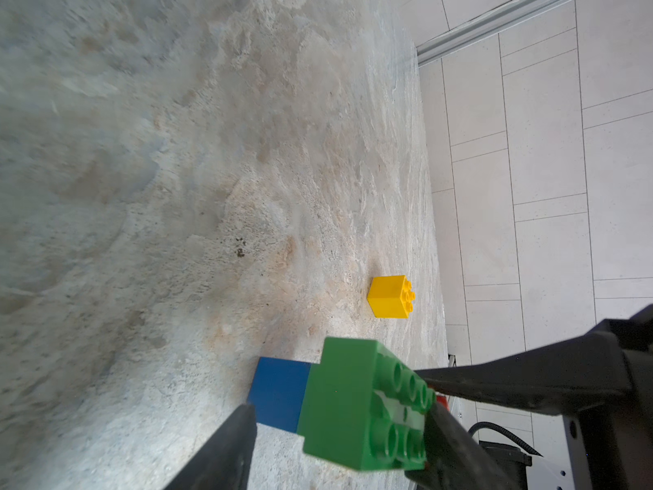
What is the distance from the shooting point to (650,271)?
50.0cm

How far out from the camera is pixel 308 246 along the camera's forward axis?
208 mm

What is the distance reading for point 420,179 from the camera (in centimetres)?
54.7

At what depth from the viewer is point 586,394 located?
0.308ft

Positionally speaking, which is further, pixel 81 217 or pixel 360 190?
pixel 360 190

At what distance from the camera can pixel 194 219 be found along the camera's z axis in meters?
0.134

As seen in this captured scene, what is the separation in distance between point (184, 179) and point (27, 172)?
1.98 inches

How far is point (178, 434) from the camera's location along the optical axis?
116mm

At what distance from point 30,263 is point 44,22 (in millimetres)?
75

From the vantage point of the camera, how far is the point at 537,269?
23.36 inches

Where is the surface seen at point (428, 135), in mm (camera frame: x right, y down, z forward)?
(259, -256, 687)

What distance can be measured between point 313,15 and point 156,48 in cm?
17.1

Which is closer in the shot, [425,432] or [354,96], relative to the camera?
[425,432]

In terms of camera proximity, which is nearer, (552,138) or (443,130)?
(552,138)

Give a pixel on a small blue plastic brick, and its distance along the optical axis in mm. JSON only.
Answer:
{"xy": [280, 395], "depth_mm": 137}

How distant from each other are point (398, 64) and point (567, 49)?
0.372m

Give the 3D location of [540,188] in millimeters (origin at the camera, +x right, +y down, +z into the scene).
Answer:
(473, -116, 582)

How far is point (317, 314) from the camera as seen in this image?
0.685 feet
